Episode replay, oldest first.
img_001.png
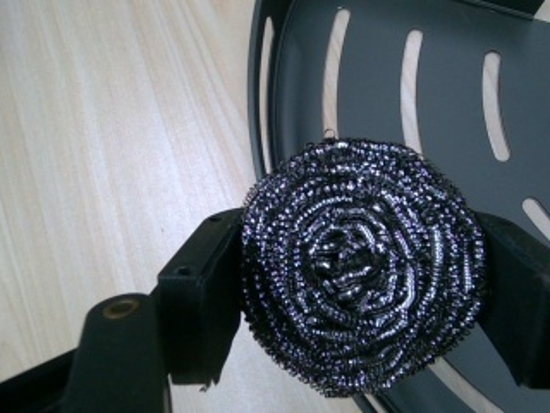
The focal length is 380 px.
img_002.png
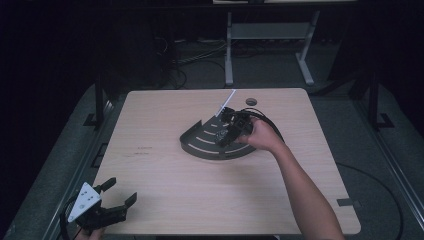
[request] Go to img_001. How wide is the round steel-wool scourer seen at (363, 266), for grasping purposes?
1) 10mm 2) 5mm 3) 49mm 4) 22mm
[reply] 3
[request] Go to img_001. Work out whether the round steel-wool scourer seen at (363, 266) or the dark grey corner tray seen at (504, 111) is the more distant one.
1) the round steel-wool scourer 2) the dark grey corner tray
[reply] 2
